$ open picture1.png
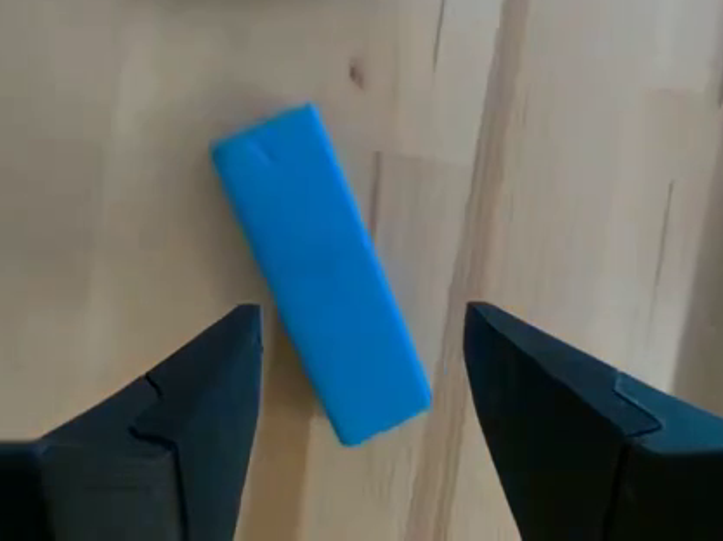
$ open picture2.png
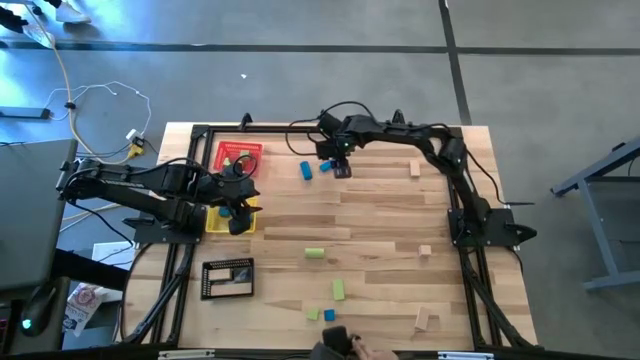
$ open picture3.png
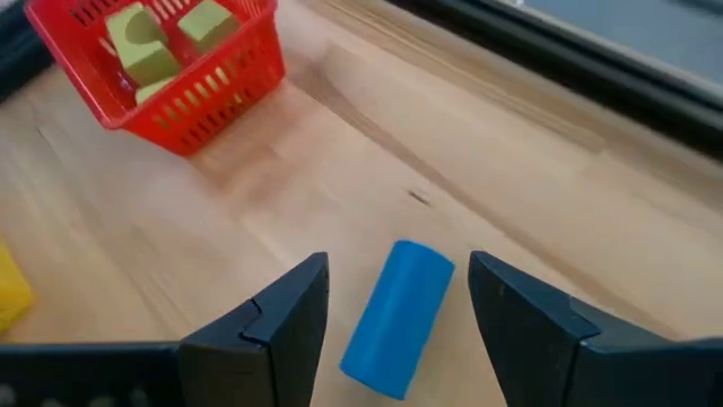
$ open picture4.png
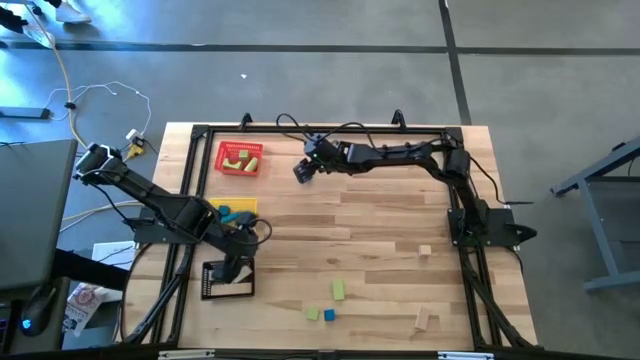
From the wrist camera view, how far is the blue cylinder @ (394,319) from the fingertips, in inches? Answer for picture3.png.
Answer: 2.3
